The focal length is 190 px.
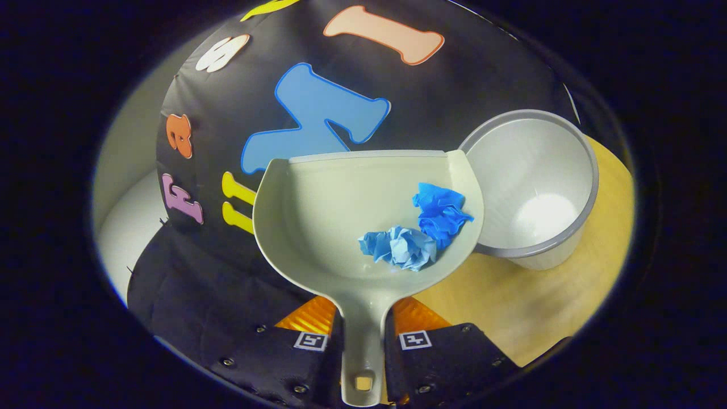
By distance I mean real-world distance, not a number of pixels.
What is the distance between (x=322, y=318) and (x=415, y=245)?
9.9 centimetres

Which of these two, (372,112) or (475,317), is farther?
(372,112)

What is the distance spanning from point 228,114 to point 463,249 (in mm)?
646

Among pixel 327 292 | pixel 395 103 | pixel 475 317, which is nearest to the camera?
pixel 327 292

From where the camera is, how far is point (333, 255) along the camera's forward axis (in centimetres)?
16.2

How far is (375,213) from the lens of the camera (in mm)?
169

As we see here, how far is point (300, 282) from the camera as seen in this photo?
11.8 centimetres

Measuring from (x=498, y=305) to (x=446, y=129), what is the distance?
20.02 inches

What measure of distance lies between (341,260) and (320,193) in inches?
3.04

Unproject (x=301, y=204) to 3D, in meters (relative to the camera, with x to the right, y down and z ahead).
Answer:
(-0.065, -0.005, 0.178)

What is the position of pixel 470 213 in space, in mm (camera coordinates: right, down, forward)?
(90, 5, 137)

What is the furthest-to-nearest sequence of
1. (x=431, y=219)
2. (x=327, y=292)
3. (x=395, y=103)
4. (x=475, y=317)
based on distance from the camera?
1. (x=395, y=103)
2. (x=475, y=317)
3. (x=431, y=219)
4. (x=327, y=292)

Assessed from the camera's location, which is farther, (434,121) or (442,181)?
(434,121)

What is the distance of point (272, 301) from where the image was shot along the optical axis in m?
0.656

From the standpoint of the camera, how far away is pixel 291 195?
0.181 meters

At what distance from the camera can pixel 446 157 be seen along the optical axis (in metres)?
0.169

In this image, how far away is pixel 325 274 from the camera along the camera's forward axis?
0.148 meters

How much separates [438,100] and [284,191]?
1.455ft

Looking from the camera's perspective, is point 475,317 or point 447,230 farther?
point 475,317

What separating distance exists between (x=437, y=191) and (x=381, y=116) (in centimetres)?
34.9

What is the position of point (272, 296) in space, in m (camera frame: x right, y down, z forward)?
(-0.425, 0.460, 0.672)

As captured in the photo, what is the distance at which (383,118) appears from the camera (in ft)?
1.332

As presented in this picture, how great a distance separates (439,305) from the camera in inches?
14.93
